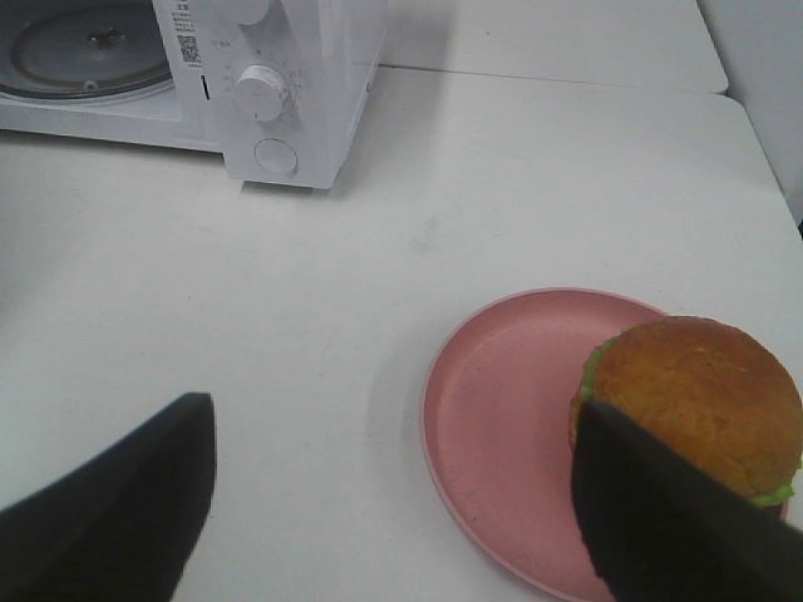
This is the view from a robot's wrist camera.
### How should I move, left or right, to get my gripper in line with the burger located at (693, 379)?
The side of the gripper that the burger located at (693, 379) is on is the right.

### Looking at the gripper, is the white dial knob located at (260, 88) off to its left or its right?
The white dial knob located at (260, 88) lies to the gripper's left.

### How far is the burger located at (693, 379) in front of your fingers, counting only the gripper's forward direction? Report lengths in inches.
For the fingertips to be even with the burger located at (693, 379), the arm must advance 6.4 inches.

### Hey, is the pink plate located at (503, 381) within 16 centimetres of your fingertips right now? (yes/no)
No.

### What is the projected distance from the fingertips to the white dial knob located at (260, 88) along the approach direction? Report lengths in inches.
The white dial knob located at (260, 88) lies ahead of the gripper tips, along the gripper axis, by 14.6 inches.

